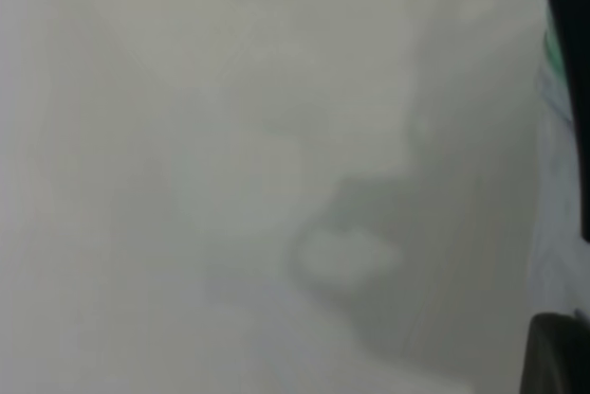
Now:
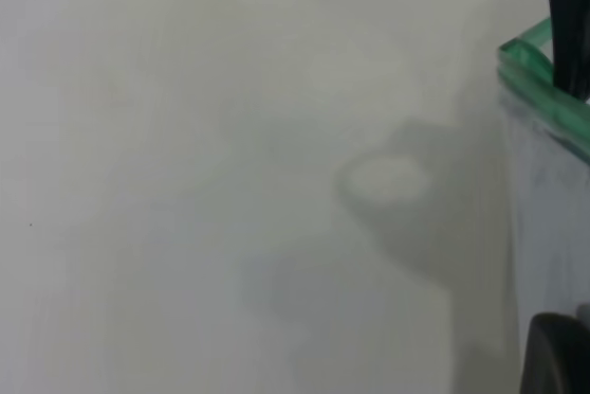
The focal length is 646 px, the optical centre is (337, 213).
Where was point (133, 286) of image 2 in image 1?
[32, 355]
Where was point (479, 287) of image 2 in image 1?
[433, 299]
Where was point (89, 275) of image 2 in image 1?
out of view
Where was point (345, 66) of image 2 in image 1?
[247, 52]
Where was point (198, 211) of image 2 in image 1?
[97, 252]
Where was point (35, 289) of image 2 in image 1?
out of view
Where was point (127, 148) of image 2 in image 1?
[6, 188]
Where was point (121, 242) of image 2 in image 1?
[11, 303]
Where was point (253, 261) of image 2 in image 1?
[168, 304]
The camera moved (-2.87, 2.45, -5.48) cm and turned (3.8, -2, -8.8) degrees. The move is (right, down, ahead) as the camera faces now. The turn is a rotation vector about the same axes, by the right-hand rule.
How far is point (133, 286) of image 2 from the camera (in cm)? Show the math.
In image 1: (32, 355)
Lens distortion: small
Corrected for the turn = (32, 355) rotated by (-3.8, 2, 8.8) degrees = (34, 351)
Shift in x = 34 − 133 = -99 px
Pixels from centre = 34 − 337 = -303 px
Depth = (focal length × move right − pixels from centre × move ahead) ÷ shift = (646 × (-2.87) − (-303) × (-5.48)) ÷ (-99) = (-1854.02 − 1660.44) ÷ (-99) = -3514.46 ÷ (-99) = 35.5 cm
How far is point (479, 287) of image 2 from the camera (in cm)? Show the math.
In image 1: (433, 299)
Lens distortion: small
Corrected for the turn = (433, 299) rotated by (-3.8, 2, 8.8) degrees = (439, 359)
Shift in y = 359 − 287 = 72 px
Pixels from centre = 359 − 213 = 146 px
Depth = (focal length × move down − pixels from centre × move ahead) ÷ shift = (646 × 2.45 − 146 × (-5.48)) ÷ 72 = (1582.7 − (-800.08)) ÷ 72 = 2382.78 ÷ 72 = 33.1 cm
